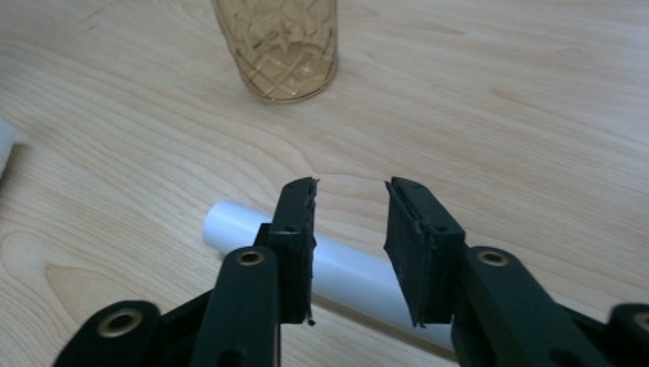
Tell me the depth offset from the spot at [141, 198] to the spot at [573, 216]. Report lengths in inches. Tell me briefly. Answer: About -1.4 in.
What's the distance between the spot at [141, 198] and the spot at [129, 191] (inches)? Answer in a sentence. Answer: That's roughly 0.4 in.
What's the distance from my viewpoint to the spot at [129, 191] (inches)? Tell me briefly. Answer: Estimated at 8.1 in.
